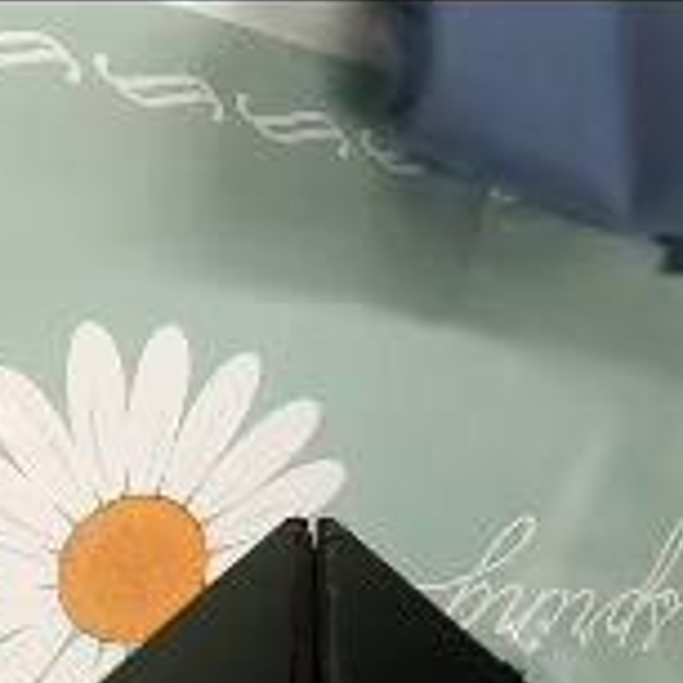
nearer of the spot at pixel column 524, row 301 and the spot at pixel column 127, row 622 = spot at pixel column 127, row 622
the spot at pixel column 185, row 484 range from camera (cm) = 26.5
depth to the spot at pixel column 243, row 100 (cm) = 26.3
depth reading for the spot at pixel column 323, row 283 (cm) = 27.8
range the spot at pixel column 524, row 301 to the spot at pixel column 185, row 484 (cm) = 11.2
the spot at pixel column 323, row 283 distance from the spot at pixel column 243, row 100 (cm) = 5.0
